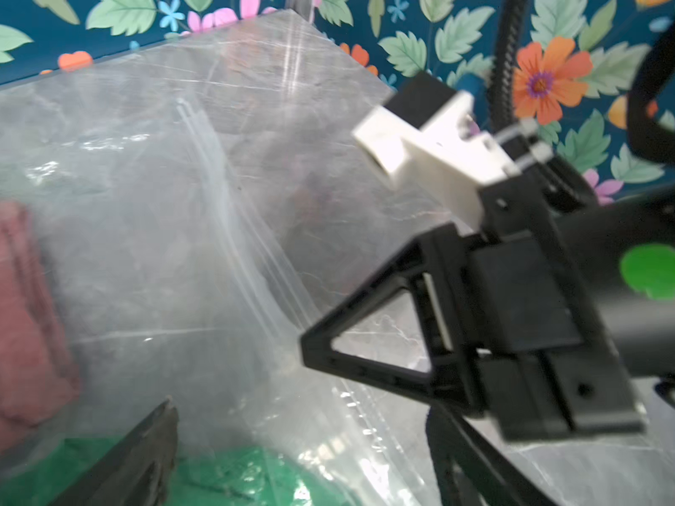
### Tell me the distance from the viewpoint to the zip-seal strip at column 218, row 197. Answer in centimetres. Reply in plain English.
24.3 cm from the camera.

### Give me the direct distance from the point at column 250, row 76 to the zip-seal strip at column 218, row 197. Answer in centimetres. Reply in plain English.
approx 18.0 cm

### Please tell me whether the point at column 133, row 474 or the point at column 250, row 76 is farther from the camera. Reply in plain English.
The point at column 250, row 76 is deeper.

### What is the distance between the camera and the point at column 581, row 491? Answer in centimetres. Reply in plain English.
Approximately 22.0 cm.

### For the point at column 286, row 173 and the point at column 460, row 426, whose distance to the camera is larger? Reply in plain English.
It would be the point at column 286, row 173.

